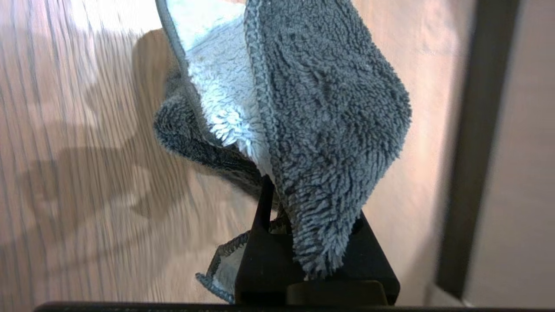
- Does the spot at (494, 118) fall at a range of less than 80 cm from the camera?
- yes
- Roughly how far is the spot at (494, 118) from the spot at (455, 240) in the actual scene? Roughly is fine.
- about 20 cm
- Next: the spot at (37, 173) or the spot at (452, 255), which is closer to the camera?
- the spot at (37, 173)
- Please verify whether the lens is less than 100 cm from the spot at (455, 240).
- yes
- checking depth order, the spot at (380, 187) or the spot at (42, 129) nearer the camera?
- the spot at (42, 129)
- What is the distance between the camera and the spot at (480, 174)? Roughly is fine.
- about 41 cm
